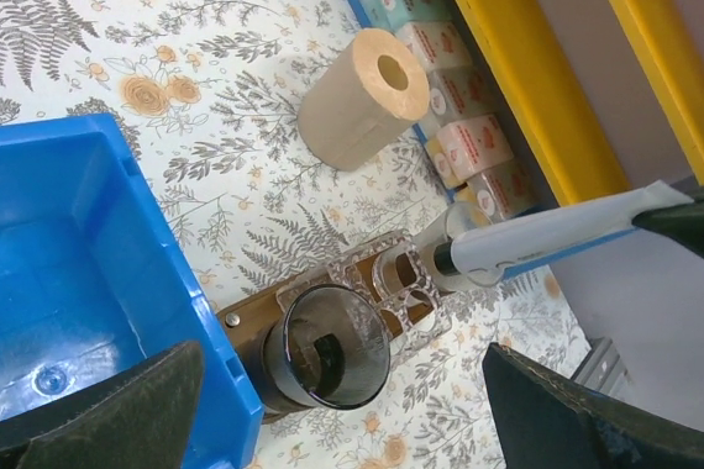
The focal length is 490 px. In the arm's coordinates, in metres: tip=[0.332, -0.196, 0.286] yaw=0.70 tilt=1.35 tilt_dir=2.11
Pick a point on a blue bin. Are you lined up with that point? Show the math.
Blue bin: pixel (82, 288)
Going straight down, the gripper lands at: (124, 441)
Error right in the image ≈ -0.051 m
Error up in the image ≈ 0.103 m
Image right, in the arm's axes = (cos(yaw), sin(yaw)) = (cos(0.70), sin(0.70)) = (0.765, 0.644)
Image up, in the arm's axes = (-sin(yaw), cos(yaw)) = (-0.644, 0.765)
Move = error right × image right + error up × image up = -0.051 × (0.765, 0.644) + 0.103 × (-0.644, 0.765) = (-0.105, 0.046) m
Target = tip + move = (0.332, -0.196) + (-0.105, 0.046) = (0.227, -0.150) m
Length of the move = √((-0.105)² + 0.046²) = 0.115 m
Lined up (within 0.02 m)? 0.115 ≥ 0.02, so no
